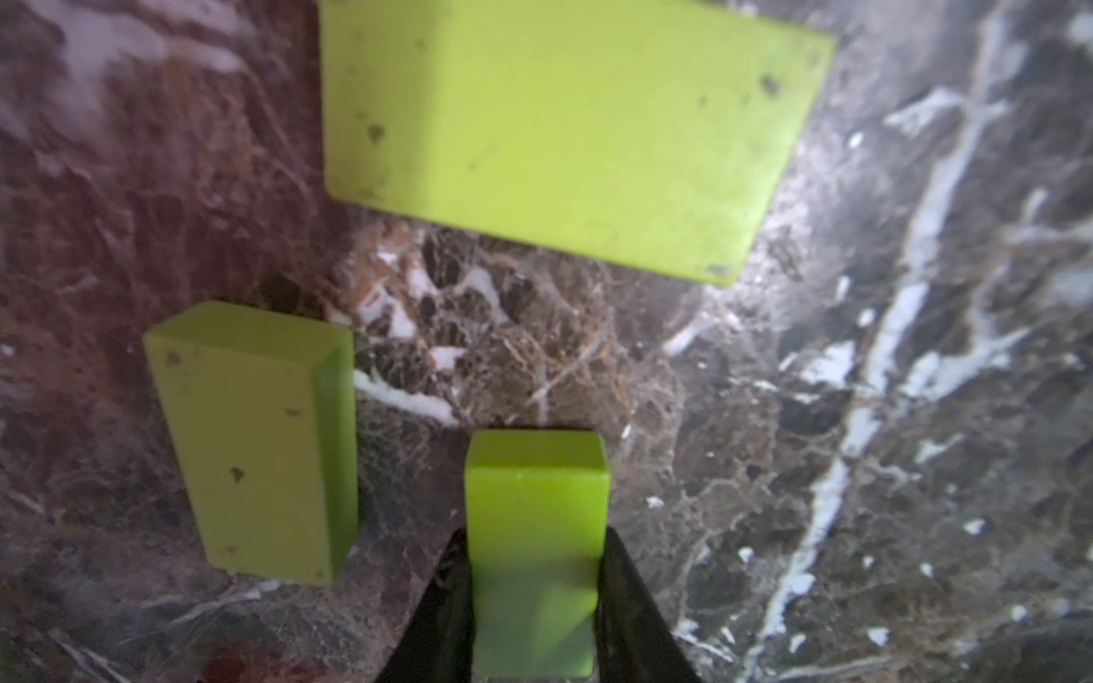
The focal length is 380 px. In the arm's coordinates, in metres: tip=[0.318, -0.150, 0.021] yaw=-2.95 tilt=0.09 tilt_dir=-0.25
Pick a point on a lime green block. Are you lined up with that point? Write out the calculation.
Lime green block: at (535, 533)
Going straight down, the gripper lands at: (537, 547)
Error right in the picture ≈ 0.001 m
Error up in the picture ≈ 0.018 m
Picture right, in the arm's axes = (cos(yaw), sin(yaw)) = (cos(-2.95), sin(-2.95)) = (-0.982, -0.190)
Picture up, in the arm's axes = (-sin(yaw), cos(yaw)) = (0.190, -0.982)
Move = error right · picture right + error up · picture up = 0.001 · (-0.982, -0.190) + 0.018 · (0.190, -0.982) = (0.002, -0.018) m
New position = tip + move = (0.318, -0.150) + (0.002, -0.018) = (0.320, -0.168) m
Distance to move = √(0.002² + (-0.018)²) = 0.018 m
Lined up (within 0.02 m)? 0.018 < 0.02, so yes
